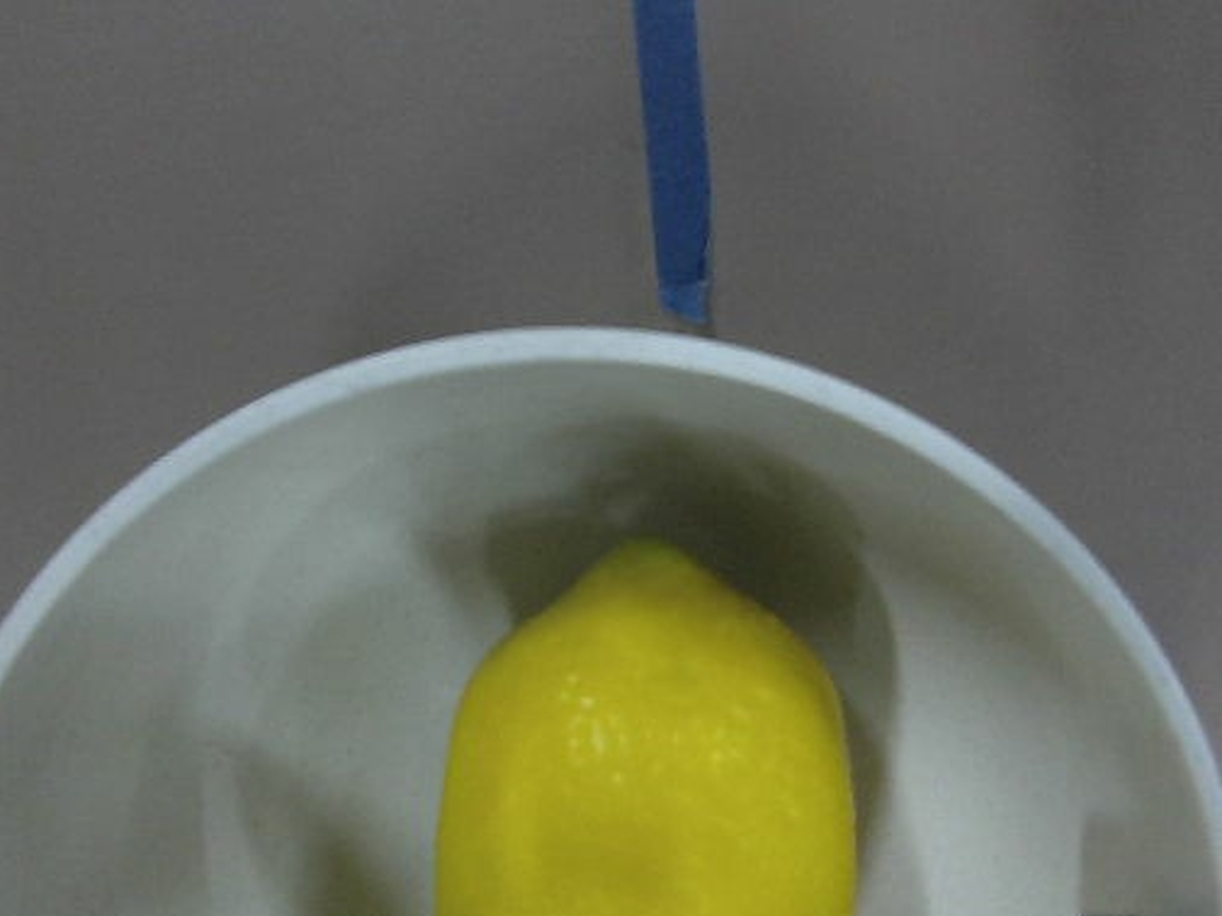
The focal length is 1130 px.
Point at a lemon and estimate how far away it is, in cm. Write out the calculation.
Pixel: (647, 883)
Opposite edges: (438, 834), (853, 834)
Apparent span = 853 - 438 = 415 px
Physical span ≈ 5.5 cm
Depth = focal length × physical span / apparent span = 1130 × 5.5 / 415 = 15.0 cm
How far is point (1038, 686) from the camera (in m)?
0.153
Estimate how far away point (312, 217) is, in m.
0.187
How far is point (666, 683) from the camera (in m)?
0.142
